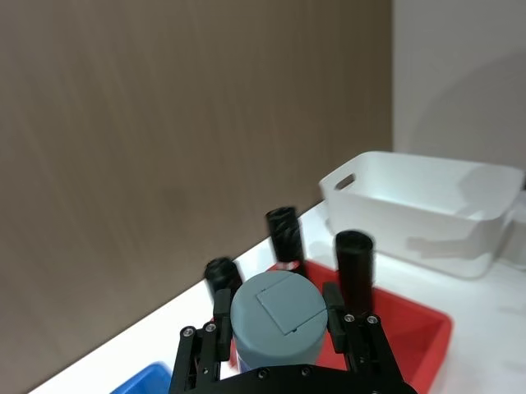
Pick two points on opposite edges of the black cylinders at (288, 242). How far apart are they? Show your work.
Real size ≈ 4.0 cm
Endpoints: (272, 246), (300, 240)
Size in pixels = √((300 - 272)² + (246 - 240)²) = 29 px
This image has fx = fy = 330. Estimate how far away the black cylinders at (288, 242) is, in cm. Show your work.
Distance = focal length × real size / size in pixels = 330 × 4.0 / 29 = 45.5 cm
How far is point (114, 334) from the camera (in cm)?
51.9
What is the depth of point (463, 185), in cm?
60.2
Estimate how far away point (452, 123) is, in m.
0.81
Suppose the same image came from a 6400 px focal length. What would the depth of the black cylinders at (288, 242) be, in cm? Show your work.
Distance = focal length × real size / size in pixels = 6400 × 4.0 / 29 = 882.8 cm
